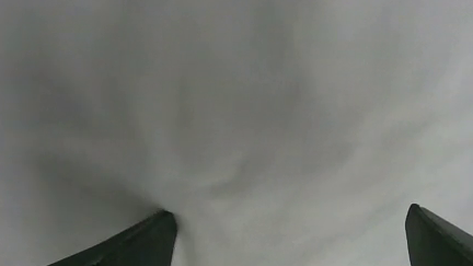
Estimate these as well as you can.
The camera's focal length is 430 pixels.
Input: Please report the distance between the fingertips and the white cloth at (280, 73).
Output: Distance is 51 mm.
